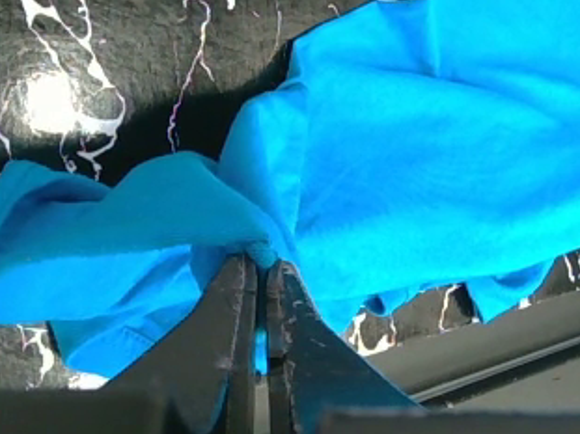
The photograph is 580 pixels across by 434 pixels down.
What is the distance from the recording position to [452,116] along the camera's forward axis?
1.155 ft

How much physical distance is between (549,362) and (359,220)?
0.21m

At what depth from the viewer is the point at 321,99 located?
12.75 inches

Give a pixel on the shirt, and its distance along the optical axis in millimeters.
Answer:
(513, 97), 379 millimeters

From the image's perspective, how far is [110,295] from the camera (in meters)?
0.27

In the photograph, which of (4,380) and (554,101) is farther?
(554,101)

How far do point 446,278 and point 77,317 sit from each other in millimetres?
166

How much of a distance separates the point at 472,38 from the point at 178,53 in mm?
159

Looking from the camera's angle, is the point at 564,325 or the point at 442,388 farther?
the point at 564,325

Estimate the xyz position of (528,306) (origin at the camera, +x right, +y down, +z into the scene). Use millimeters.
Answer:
(141, 53, 435)

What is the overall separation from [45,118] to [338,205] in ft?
0.40

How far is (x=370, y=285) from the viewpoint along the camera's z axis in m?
0.31

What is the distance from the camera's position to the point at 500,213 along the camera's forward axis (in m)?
0.35

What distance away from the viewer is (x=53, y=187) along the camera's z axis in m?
0.26

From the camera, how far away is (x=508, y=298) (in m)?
0.40

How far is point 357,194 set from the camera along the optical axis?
310 millimetres

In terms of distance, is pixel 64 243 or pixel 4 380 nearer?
pixel 64 243

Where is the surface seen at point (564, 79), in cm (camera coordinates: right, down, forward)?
(15.2, -7.7, 40.2)
